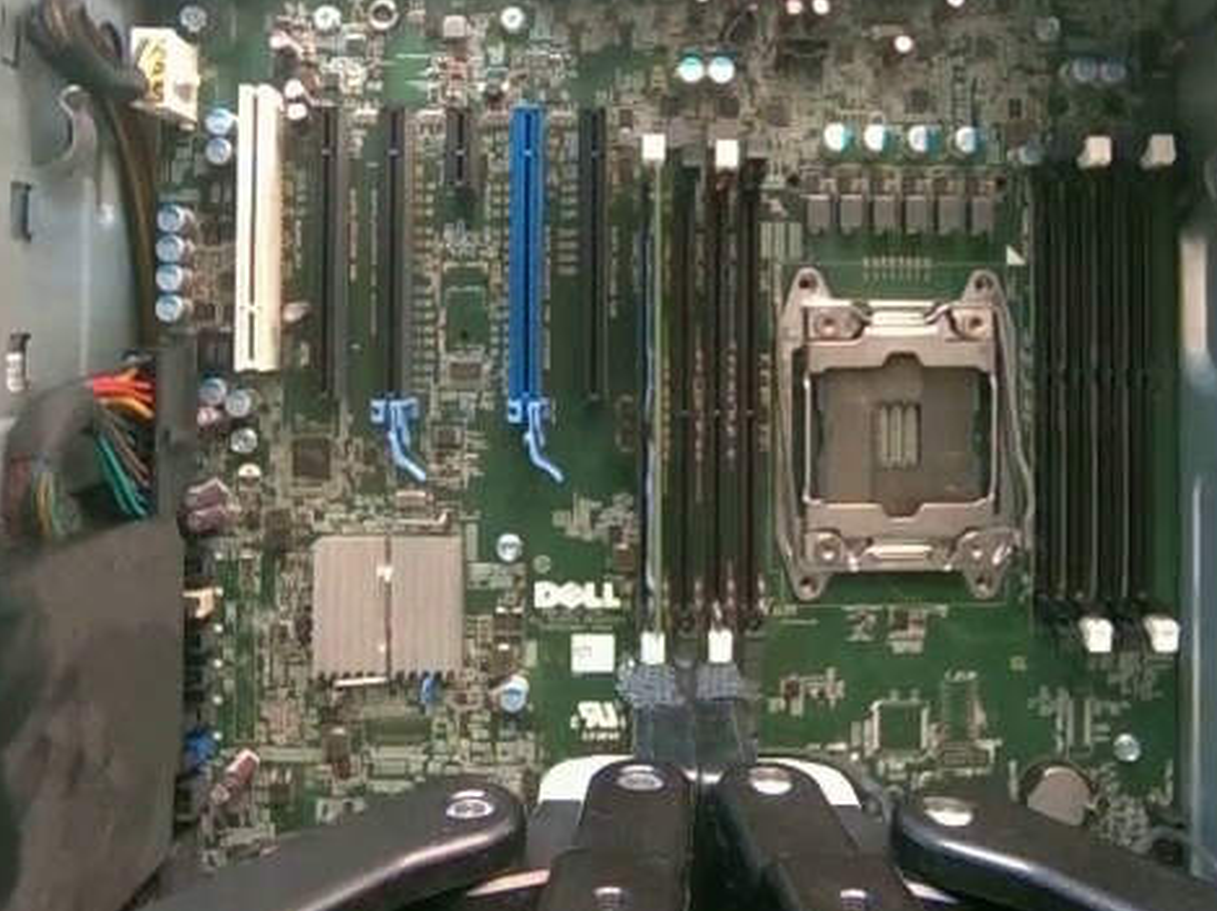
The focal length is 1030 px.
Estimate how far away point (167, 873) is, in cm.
29.4
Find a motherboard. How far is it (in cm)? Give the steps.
Location: (624, 312)
Opposite edges: (202, 400), (1165, 384)
Size in the image = sqrt((1165 - 202)^2 + (400 - 384)^2) = 963 px
True size ≈ 30.5 cm
Distance from the camera = focal length * true size / size in the image = 1030 * 30.5 / 963 = 32.6 cm
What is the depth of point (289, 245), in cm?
32.2
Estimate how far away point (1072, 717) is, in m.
0.326
